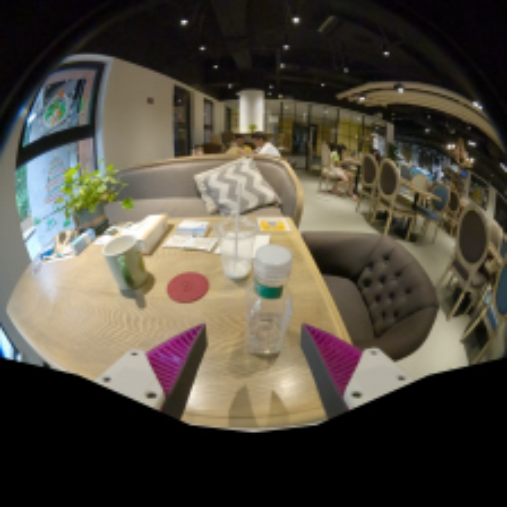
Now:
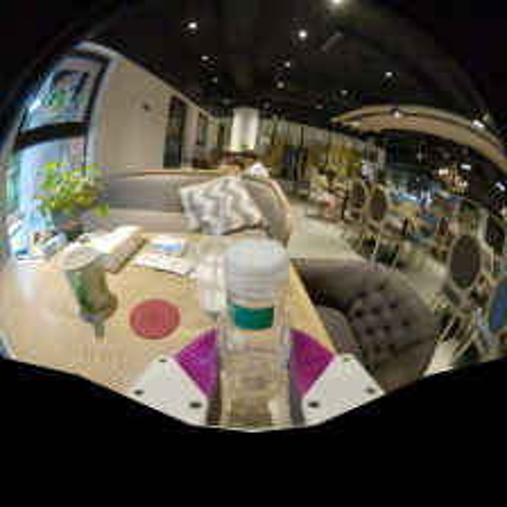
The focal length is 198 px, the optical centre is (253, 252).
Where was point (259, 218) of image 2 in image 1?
[272, 197]
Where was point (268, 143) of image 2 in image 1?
[276, 122]
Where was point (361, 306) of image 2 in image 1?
[369, 275]
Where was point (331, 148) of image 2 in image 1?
[340, 123]
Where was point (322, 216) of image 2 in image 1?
[336, 190]
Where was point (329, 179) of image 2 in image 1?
[340, 155]
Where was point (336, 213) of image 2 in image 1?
[349, 188]
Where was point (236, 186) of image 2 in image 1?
[249, 168]
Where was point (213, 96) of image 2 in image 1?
[216, 81]
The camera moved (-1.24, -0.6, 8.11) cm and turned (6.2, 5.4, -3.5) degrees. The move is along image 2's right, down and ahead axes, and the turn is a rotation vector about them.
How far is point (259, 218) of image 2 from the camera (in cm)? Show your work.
Match in image 1: (272, 197)
Lens distortion: small
Corrected for the turn = (272, 197) rotated by (-6.2, -5.4, 3.5) degrees = (256, 220)
Parallax in x = 256 − 259 = -3 px, too small to triangulate
Depth ≈ 124.9 cm
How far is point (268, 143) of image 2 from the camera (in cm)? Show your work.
Match in image 1: (276, 122)
Lens distortion: too large to triangulate
Depth ≈ 553.3 cm
